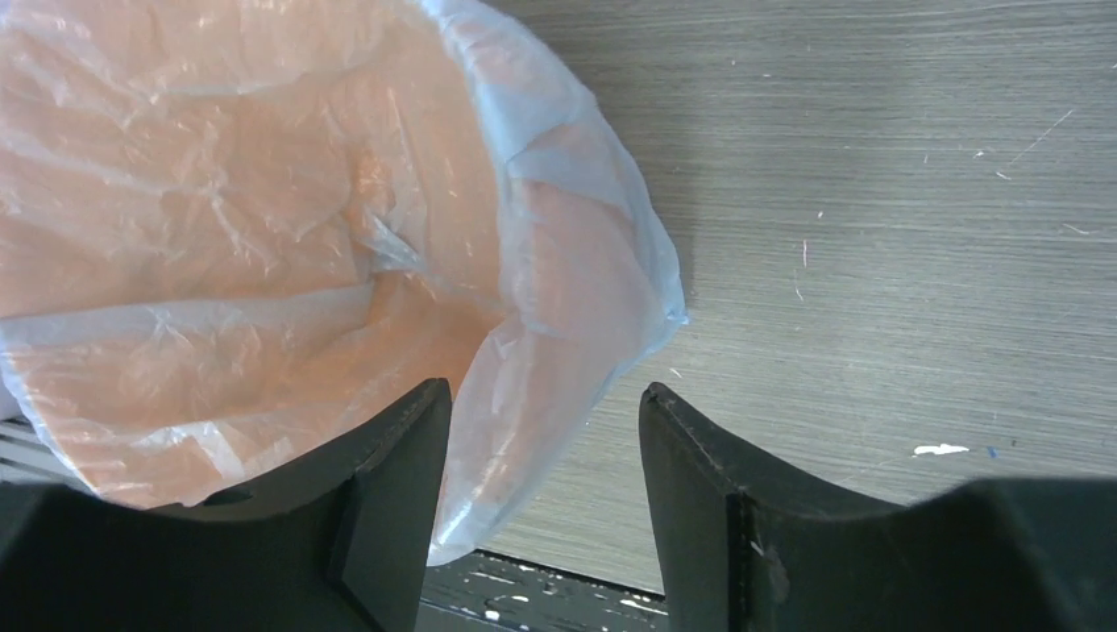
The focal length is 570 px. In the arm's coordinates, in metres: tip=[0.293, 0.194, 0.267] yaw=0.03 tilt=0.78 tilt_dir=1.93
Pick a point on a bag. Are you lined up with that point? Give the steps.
Bag: at (327, 216)
Spot straight below the gripper: (570, 368)
Error right in the image ≈ -0.195 m
Error up in the image ≈ 0.055 m
Image right, in the arm's axes = (cos(yaw), sin(yaw)) = (cos(0.03), sin(0.03)) = (1.000, 0.030)
Image up, in the arm's axes = (-sin(yaw), cos(yaw)) = (-0.030, 1.000)
Move = error right × image right + error up × image up = -0.195 × (1.000, 0.030) + 0.055 × (-0.030, 1.000) = (-0.197, 0.049) m
New position = tip + move = (0.293, 0.194) + (-0.197, 0.049) = (0.096, 0.243) m
Length of the move = √((-0.197)² + 0.049²) = 0.203 m
Lined up (within 0.02 m)? 0.203 ≥ 0.02, so no
